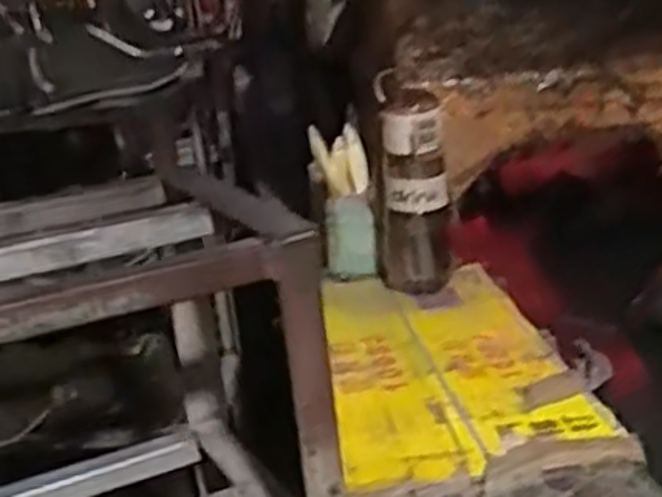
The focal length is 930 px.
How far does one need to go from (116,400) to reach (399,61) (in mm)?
625

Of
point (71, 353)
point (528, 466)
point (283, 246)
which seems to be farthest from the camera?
point (71, 353)

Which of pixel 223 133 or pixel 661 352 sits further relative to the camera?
pixel 223 133

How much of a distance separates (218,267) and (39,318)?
9.6 cm

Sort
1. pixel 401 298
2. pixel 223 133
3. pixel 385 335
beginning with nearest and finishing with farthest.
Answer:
pixel 385 335, pixel 401 298, pixel 223 133

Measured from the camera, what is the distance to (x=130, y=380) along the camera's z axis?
50.96 inches

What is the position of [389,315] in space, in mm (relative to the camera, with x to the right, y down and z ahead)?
(62, 71, 1002)

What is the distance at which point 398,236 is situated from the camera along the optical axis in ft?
3.570

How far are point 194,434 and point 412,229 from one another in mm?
419

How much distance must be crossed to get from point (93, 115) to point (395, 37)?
1.310 ft

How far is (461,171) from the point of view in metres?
1.102

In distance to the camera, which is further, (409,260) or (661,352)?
(409,260)

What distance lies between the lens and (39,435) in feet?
4.275

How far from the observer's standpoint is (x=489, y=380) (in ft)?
2.716

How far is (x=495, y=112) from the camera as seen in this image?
1.070m

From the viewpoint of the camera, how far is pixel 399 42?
1.025 meters

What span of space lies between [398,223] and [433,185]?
0.091m

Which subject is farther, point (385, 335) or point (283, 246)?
point (385, 335)

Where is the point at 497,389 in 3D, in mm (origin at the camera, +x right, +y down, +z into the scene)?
(144, 122, 806)

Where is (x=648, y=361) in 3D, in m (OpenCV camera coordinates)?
(0.340, 0.121, 0.991)

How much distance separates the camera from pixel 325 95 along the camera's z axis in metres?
1.288

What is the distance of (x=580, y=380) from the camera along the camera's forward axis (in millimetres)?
821

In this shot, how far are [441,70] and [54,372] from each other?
0.672 metres
